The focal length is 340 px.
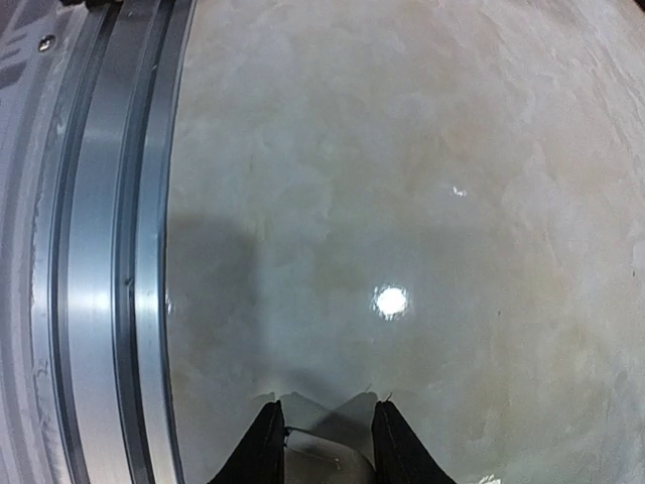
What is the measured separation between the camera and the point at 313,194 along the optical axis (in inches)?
4.24

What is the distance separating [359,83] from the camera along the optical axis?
11.6 centimetres

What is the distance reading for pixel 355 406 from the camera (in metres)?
0.098

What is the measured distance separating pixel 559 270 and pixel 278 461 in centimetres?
11.8

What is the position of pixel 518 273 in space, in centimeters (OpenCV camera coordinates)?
(6.9, 1.2, 10.9)

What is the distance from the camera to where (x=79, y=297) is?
9.6 cm

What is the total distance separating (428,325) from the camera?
10.4cm

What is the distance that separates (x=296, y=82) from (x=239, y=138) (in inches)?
1.17

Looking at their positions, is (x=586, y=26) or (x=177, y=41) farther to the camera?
(x=586, y=26)

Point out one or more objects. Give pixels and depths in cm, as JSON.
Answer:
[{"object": "small white earbud", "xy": [323, 462], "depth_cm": 9.2}, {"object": "metal rail", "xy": [101, 251], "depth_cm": 10.0}]

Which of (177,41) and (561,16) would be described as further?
(561,16)

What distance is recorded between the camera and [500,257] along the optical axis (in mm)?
109

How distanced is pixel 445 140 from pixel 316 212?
0.054 m

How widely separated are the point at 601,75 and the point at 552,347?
15.0 cm

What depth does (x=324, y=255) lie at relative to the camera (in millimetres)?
105

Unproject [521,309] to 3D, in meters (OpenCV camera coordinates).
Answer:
(0.070, 0.024, 0.107)

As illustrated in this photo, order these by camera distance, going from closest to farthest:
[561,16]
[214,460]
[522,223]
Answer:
[214,460], [522,223], [561,16]

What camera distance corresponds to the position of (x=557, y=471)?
0.097 meters
